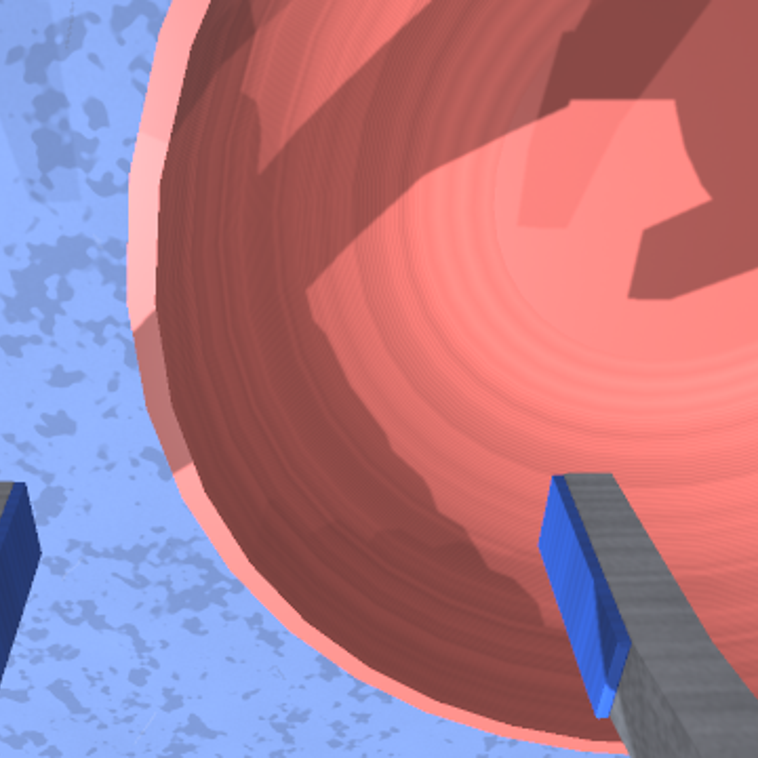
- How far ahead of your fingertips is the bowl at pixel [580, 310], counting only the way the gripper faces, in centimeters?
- 4.4 centimeters
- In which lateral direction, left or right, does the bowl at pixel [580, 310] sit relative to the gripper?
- Right
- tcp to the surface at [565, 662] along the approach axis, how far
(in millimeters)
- 12 millimeters
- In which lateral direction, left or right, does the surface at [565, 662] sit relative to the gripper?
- Right
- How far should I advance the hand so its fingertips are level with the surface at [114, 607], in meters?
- 0.050 meters
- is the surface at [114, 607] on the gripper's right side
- No
